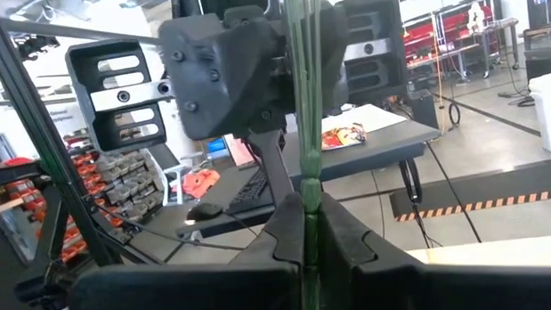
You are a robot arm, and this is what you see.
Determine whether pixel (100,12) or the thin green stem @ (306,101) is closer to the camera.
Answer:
the thin green stem @ (306,101)
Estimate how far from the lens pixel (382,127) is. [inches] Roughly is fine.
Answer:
35 inches
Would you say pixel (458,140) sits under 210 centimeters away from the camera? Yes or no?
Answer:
no
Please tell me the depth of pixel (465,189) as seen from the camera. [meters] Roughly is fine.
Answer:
2.18 meters
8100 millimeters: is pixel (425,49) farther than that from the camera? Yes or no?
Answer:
no
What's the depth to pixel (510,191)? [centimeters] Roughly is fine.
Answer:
197 centimeters
